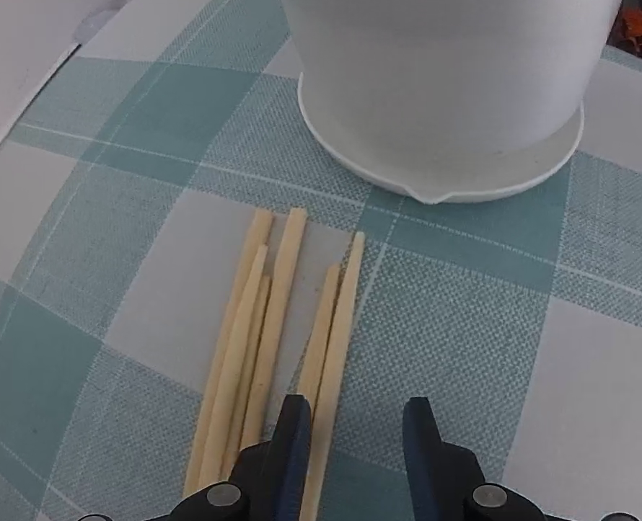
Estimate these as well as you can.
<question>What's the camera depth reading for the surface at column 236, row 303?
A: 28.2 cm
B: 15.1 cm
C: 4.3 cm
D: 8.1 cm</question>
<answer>B: 15.1 cm</answer>
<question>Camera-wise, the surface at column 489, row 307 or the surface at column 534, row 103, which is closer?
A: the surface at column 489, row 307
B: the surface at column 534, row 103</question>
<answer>B: the surface at column 534, row 103</answer>
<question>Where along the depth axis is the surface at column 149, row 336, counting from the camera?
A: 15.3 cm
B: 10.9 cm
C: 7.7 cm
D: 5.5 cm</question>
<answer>A: 15.3 cm</answer>
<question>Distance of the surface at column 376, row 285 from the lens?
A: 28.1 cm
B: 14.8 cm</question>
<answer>B: 14.8 cm</answer>
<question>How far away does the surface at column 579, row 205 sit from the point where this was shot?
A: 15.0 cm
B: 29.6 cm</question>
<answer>A: 15.0 cm</answer>
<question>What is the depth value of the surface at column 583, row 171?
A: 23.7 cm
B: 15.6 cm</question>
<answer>B: 15.6 cm</answer>
